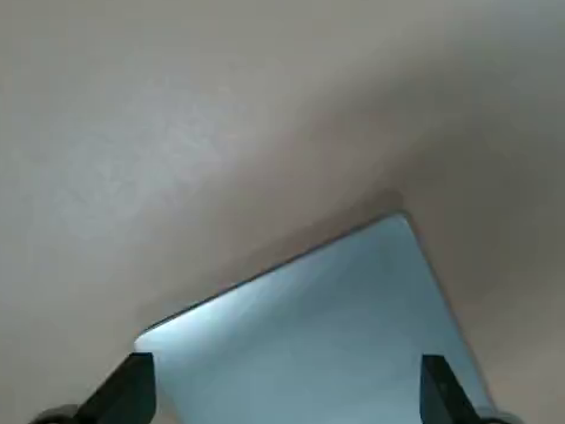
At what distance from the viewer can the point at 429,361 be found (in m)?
0.130

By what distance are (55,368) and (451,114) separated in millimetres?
347

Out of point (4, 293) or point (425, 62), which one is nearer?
point (425, 62)

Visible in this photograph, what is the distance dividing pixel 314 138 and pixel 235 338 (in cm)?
15.9

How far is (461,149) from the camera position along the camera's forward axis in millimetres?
313

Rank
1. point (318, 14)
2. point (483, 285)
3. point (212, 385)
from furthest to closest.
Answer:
1. point (212, 385)
2. point (483, 285)
3. point (318, 14)

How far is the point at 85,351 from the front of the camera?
1.152ft

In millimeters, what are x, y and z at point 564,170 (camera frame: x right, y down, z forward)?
(203, -30, 313)

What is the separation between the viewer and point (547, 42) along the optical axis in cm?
29.8

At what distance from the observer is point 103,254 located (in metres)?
0.337

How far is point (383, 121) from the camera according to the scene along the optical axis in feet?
1.025

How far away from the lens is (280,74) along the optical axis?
1.017 feet

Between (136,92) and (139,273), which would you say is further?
(139,273)

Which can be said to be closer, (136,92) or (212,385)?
(136,92)

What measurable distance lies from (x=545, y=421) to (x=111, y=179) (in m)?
0.381

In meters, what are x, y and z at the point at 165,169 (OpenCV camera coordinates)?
(-0.082, -0.030, 0.325)

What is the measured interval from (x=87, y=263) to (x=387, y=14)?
0.896ft

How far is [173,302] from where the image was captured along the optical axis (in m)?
0.342

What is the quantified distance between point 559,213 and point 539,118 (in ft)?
0.234

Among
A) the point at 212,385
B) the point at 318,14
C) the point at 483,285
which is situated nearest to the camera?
the point at 318,14

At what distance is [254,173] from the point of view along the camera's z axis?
32.2 cm

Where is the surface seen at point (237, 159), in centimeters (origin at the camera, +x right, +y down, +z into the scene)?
(-3.1, -3.7, 32.1)

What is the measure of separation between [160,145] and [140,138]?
1.4 cm
